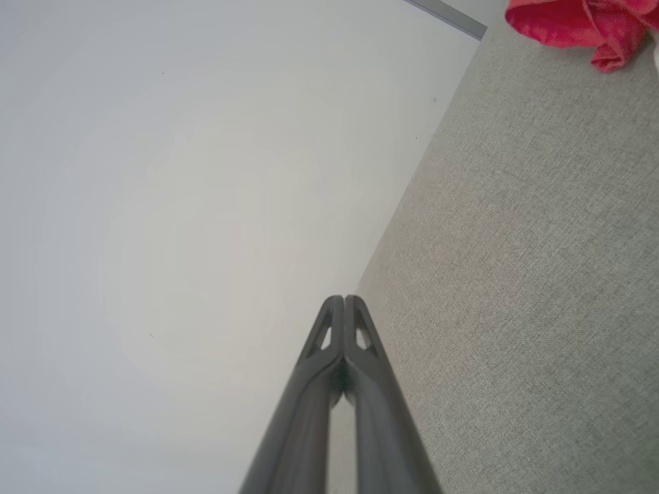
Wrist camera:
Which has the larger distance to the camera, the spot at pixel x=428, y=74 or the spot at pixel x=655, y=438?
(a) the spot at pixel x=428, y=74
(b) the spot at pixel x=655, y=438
a
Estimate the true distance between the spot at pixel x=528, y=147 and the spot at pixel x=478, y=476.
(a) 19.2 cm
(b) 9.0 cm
a
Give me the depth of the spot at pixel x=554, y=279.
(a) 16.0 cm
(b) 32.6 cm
a
